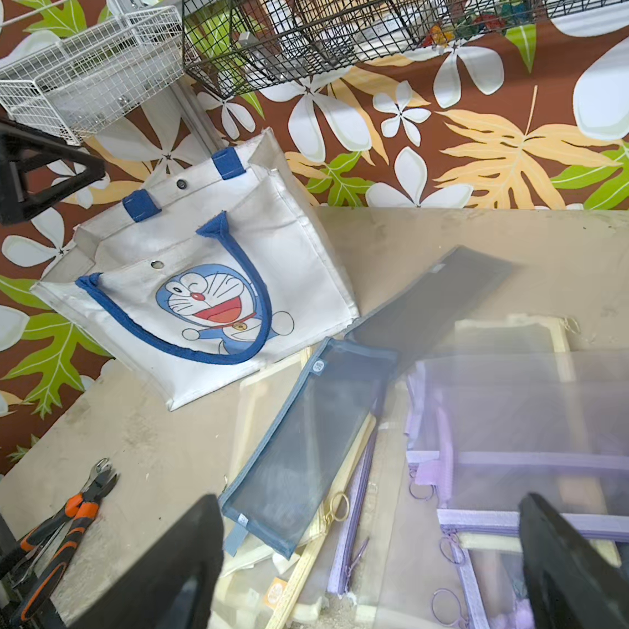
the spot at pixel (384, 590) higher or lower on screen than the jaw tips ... lower
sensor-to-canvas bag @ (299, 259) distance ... 474 mm
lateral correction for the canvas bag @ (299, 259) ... left
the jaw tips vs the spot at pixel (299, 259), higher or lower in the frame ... lower
